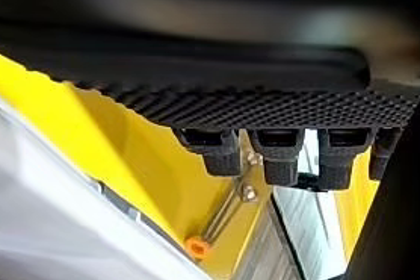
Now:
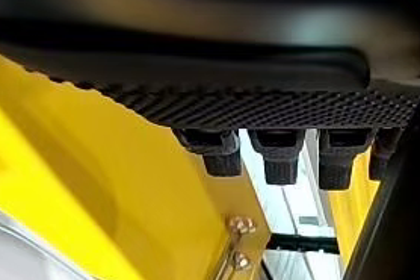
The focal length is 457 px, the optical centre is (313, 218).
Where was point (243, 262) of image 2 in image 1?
[251, 194]
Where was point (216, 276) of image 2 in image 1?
[223, 204]
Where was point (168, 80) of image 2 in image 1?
on the gripper
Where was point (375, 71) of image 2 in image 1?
on the gripper
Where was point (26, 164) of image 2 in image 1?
hidden
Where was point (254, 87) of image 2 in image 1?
on the gripper
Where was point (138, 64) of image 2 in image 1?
on the gripper
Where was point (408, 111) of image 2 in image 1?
on the gripper
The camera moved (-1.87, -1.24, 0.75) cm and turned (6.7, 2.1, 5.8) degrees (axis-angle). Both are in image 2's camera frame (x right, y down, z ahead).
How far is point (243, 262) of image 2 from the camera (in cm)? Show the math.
Match in image 1: (251, 194)
Lens distortion: small
Without the rotation = (251, 194) rotated by (-6.7, -2.1, -5.8) degrees = (234, 255)
Parallax in x = 234 - 243 = -9 px, too small to triangulate
Depth by eye ≈ 91.2 cm
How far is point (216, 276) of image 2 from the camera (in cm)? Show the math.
Match in image 1: (223, 204)
Lens distortion: small
Without the rotation = (223, 204) rotated by (-6.7, -2.1, -5.8) degrees = (207, 268)
Parallax in x = 207 - 216 = -9 px, too small to triangulate
Depth by eye ≈ 82.6 cm
